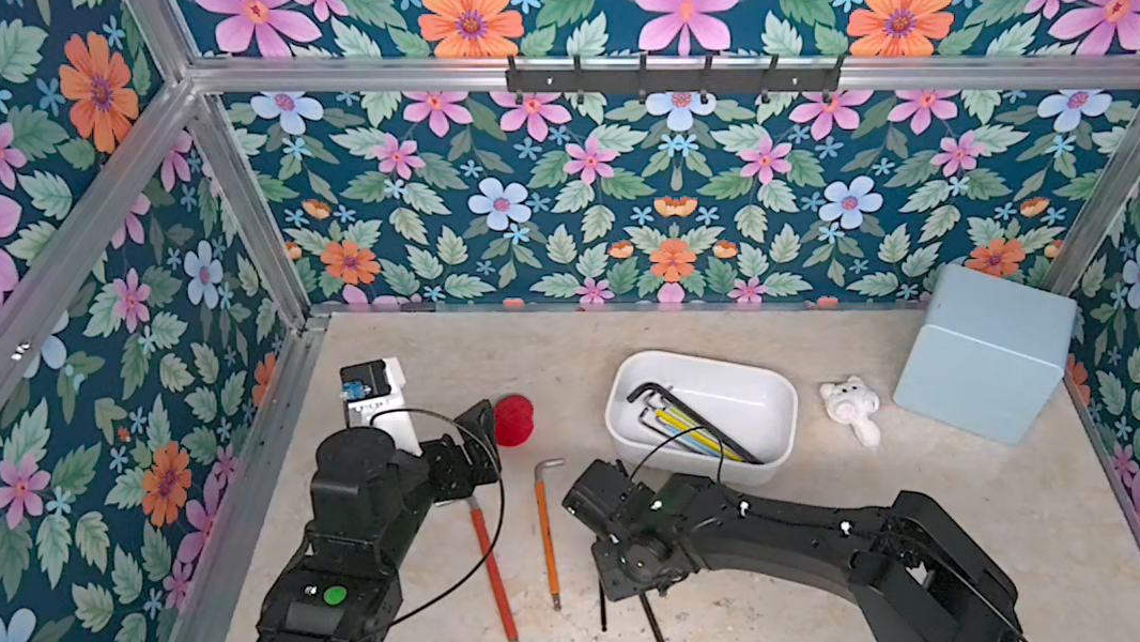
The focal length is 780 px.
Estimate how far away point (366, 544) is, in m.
0.572
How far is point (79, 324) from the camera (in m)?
0.800
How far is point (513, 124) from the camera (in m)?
1.022
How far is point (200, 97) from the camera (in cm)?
95.4
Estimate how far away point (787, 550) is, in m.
0.595
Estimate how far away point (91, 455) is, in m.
0.825
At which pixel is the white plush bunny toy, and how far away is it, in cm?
(850, 403), 106.3 cm
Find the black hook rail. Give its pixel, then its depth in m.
(574, 78), 0.939 m
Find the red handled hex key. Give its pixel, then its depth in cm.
(492, 561), 95.4 cm
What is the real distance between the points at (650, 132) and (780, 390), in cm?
38.4
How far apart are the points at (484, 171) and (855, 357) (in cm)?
60.2
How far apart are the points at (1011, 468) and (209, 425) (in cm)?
107.6
